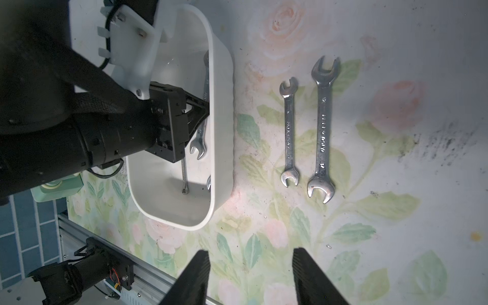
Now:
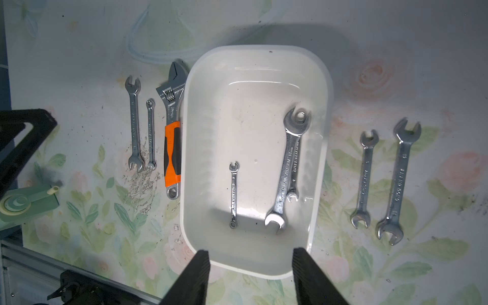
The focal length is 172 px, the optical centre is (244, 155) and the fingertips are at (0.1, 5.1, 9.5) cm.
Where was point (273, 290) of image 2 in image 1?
[223, 255]
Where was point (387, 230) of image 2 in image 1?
[316, 186]
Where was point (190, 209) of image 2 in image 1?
[141, 180]
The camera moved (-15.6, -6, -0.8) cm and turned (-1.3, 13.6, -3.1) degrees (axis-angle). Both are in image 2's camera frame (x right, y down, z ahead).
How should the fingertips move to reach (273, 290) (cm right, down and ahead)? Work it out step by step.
Match in image 1: (223, 255)
Lens distortion: small
Without the rotation = (223, 255) rotated by (1.3, -13.6, 3.1) degrees = (174, 253)
Parallax in x = 174 - 273 = -99 px
Pixels from centre = 174 - 244 = -70 px
Depth = (focal length * move right - pixels from centre * move ahead) / parallax = (172 * (-15.6) - (-70) * (-0.8)) / (-99) = (-2683.2 - 56) / (-99) = -2739.2 / (-99) = 27.7 cm
Right of the camera ≈ 4.7 cm
Down from the camera ≈ 20.2 cm
From the fingertips = (right, down, depth) - fingertips = (4.7, 20.2, 27.7) - (0.1, 5.1, 9.5) = (4.6, 15.1, 18.2) cm
Between the fingers? no
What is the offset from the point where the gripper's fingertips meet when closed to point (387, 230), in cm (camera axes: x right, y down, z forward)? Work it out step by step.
Match in image 1: (316, 186)
Lens distortion: small
Without the rotation = (316, 186) rotated by (1.3, -13.6, 3.1) degrees = (270, 183)
Parallax in x = 270 - 387 = -117 px
Pixels from centre = 270 - 244 = 26 px
Depth = (focal length * move right - pixels from centre * move ahead) / parallax = (172 * (-15.6) - 26 * (-0.8)) / (-117) = (-2683.2 - (-20.8)) / (-117) = -2662.4 / (-117) = 22.8 cm
Right of the camera ≈ 19.1 cm
Down from the camera ≈ 9.2 cm
From the fingertips = (right, down, depth) - fingertips = (19.1, 9.2, 22.8) - (0.1, 5.1, 9.5) = (19.0, 4.1, 13.3) cm
Between the fingers? no
